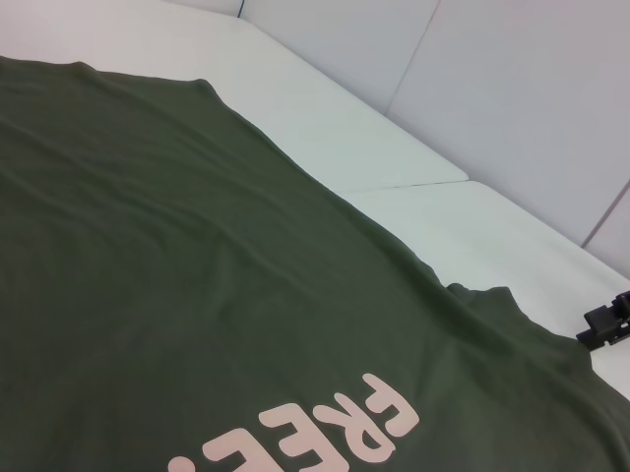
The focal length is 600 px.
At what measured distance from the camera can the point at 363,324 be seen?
1.498ft

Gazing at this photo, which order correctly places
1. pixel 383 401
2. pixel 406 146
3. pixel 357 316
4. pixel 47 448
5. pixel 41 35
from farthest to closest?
pixel 406 146
pixel 41 35
pixel 357 316
pixel 383 401
pixel 47 448

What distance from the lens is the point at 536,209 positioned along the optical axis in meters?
0.87

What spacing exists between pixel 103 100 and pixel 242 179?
0.16 meters

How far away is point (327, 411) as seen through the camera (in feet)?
1.20

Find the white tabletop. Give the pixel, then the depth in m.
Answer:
(413,226), 0.661 m

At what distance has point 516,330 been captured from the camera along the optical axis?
1.763 ft

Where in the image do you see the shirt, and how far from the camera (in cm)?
(198, 276), 42.1 cm

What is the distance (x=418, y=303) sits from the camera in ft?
1.69

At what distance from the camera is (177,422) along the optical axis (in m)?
0.31

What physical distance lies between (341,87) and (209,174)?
55.2 centimetres

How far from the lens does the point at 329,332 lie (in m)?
0.43

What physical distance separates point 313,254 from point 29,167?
0.23 m

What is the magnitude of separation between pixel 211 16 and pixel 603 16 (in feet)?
2.13

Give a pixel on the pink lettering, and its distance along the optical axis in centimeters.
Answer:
[379, 433], 36.7 centimeters

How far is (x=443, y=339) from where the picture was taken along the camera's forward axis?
1.581 ft

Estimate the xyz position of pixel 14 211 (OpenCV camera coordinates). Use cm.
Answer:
(-19.5, -1.9, 40.2)

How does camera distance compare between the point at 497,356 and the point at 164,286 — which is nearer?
the point at 164,286

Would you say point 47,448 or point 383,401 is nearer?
point 47,448

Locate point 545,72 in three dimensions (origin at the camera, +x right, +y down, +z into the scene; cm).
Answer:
(32.7, -23.1, 83.3)
